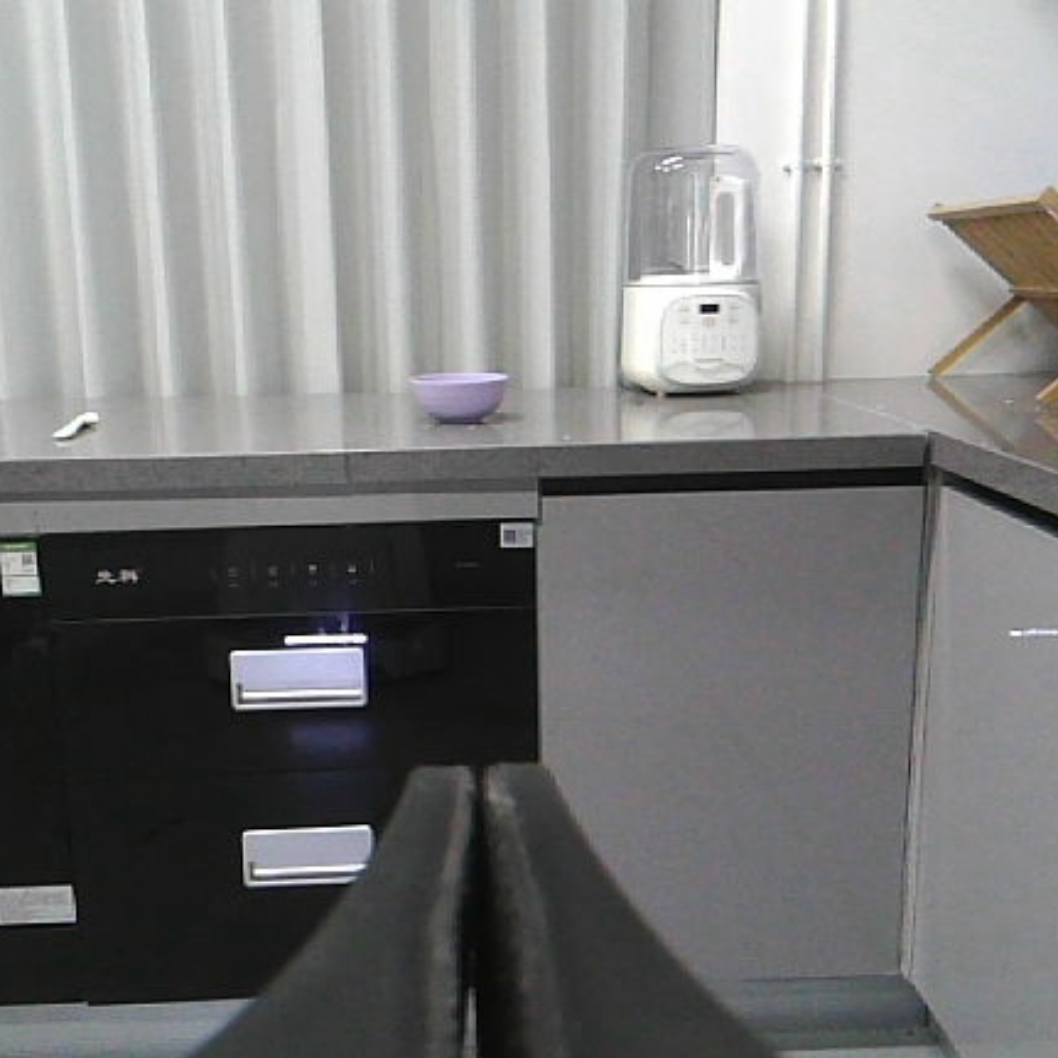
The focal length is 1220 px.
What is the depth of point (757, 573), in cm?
143.5
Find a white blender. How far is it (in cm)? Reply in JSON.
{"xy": [693, 295], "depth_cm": 177.2}
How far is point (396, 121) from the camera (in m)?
1.927
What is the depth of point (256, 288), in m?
1.995
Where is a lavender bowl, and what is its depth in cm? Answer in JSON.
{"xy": [452, 393], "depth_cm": 156.6}
